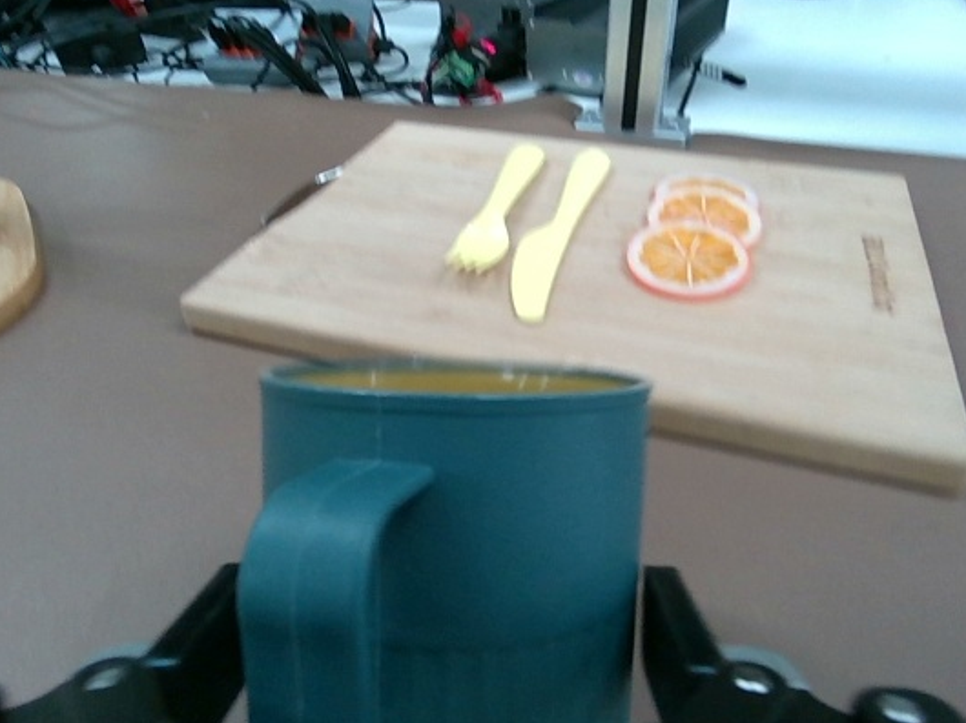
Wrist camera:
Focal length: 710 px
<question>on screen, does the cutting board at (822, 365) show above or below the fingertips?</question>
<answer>Above</answer>
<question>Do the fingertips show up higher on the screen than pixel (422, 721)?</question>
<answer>Yes</answer>
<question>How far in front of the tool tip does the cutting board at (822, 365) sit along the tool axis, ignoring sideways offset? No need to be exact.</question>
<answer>5in</answer>
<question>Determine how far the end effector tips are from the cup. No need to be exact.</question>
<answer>2in</answer>
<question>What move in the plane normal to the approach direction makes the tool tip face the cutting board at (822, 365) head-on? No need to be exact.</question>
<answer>Right by 5in, up by 2in</answer>
